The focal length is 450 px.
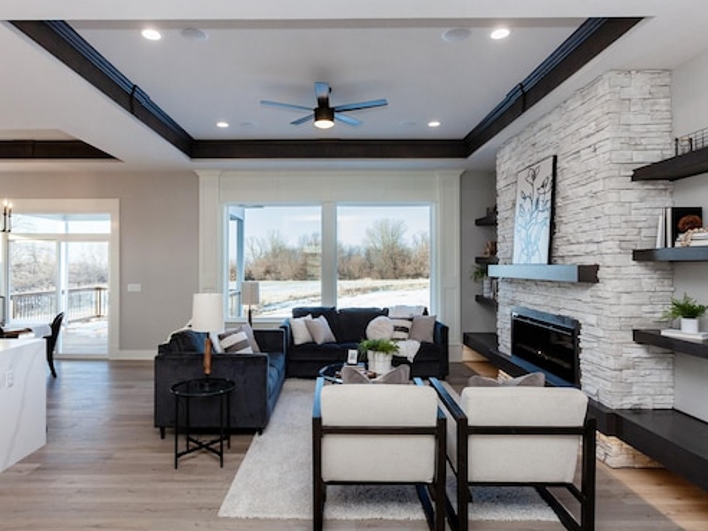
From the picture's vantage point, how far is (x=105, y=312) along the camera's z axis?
8.12 meters

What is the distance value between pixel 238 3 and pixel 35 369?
3157 millimetres

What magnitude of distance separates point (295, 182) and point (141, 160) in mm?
2173

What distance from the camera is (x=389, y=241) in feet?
23.2

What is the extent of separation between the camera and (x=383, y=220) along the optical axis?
7074mm

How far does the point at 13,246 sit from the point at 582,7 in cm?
808

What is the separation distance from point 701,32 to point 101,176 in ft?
23.8

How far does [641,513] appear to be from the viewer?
2.78 meters

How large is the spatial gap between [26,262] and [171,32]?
567 centimetres

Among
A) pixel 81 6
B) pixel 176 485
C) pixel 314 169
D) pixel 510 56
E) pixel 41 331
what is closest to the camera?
pixel 81 6

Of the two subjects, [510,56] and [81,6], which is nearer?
[81,6]

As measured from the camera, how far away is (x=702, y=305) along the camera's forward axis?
10.5 ft

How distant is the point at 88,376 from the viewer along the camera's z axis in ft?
19.2

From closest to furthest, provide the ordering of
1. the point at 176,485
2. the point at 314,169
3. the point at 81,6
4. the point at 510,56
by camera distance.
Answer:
the point at 81,6
the point at 176,485
the point at 510,56
the point at 314,169

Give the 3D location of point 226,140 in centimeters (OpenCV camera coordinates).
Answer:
(-175, -171, 607)

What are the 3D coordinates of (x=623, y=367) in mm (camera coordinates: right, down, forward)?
(1995, 758, 3434)

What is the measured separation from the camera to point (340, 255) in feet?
23.1

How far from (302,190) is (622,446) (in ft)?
16.6

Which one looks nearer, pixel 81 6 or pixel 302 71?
pixel 81 6

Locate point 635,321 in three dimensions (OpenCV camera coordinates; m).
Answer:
(2.09, 0.42, 3.45)

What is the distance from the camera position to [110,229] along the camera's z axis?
694 centimetres

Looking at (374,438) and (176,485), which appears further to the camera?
(176,485)

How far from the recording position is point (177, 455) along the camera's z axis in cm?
328
